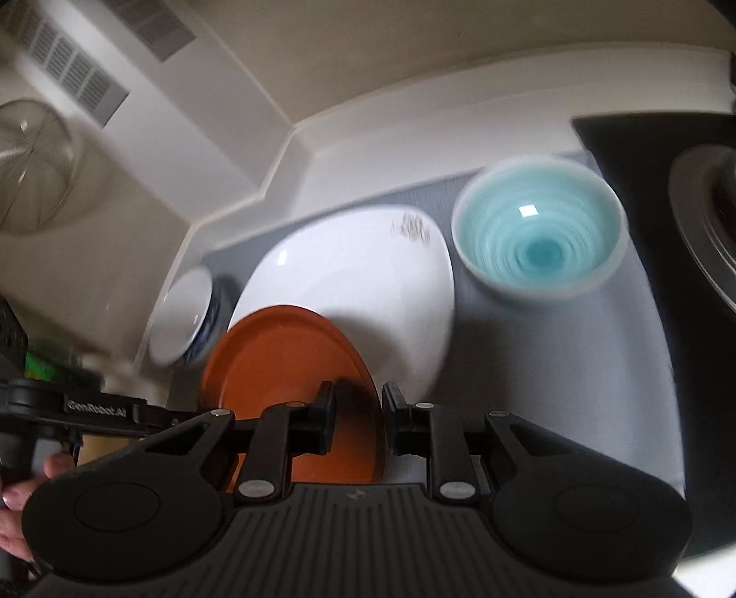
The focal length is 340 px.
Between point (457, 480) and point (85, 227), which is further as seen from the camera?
point (85, 227)

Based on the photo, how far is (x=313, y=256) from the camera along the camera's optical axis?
1.084 ft

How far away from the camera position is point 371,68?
0.358 metres

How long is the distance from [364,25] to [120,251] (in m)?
0.407

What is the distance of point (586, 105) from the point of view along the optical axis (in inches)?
10.90

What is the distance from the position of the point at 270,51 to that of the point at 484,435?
47.0 cm

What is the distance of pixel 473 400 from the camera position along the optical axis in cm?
21.1

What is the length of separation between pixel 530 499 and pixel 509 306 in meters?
0.197

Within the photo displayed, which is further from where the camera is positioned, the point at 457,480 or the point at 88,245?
the point at 88,245

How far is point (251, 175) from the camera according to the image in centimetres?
38.2

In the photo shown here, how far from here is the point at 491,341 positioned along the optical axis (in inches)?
8.83

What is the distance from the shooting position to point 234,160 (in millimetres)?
359

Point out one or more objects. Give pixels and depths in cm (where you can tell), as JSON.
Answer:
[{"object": "light-blue bowl", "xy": [538, 239], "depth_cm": 23.3}, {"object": "brown plate", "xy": [284, 358]}, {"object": "wire sieve", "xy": [31, 160]}, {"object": "white plate", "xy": [368, 280], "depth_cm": 29.5}, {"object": "small blue-and-white bowl", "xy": [184, 318], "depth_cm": 33.2}, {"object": "metal pan", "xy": [704, 215]}]

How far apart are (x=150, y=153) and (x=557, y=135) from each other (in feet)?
1.530

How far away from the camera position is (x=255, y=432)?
79 millimetres

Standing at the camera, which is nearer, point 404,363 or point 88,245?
point 404,363

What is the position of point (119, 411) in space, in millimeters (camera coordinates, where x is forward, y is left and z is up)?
(148, 131, -56)

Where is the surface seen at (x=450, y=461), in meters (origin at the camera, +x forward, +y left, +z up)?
(0.067, -0.019, -0.033)
